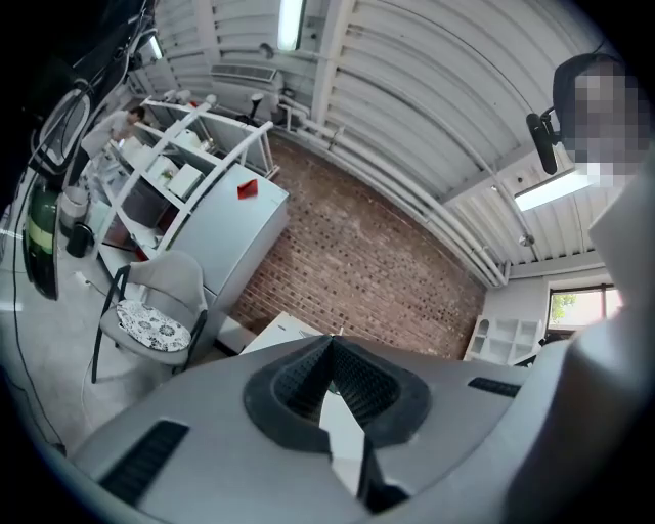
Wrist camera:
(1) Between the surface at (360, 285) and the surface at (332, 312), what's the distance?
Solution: 0.44 m
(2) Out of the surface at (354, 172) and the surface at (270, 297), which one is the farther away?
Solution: the surface at (354, 172)
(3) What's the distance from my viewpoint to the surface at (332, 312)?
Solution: 1.60 m
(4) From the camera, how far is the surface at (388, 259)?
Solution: 1.82 m
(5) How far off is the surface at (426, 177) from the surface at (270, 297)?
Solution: 2.37 m
